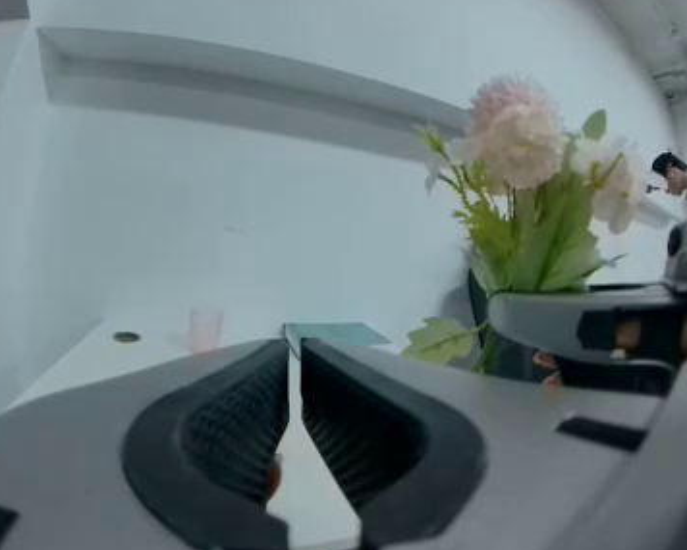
Depth reading at the flowers at [525, 172] in millimeters? Number only.
139
How much extra depth does point [267, 105] have over point [238, 10] in millimeters? Number only.
219
Compute the norm of the vector from point [485, 265] to the flowers at [525, 172]. (Unit: millimeters) Number only.
65
Between point [485, 265] and point [64, 323], which is nearer the lens?
point [485, 265]
Is point [452, 70] in front of point [53, 234], as seen from the camera?
no
Guess how far point [359, 159] is from the lens. (Unit: millimeters) Number only.
833
What is the Euclidean distance between point [53, 234] and point [238, 10] in millimeters? Number only.
759
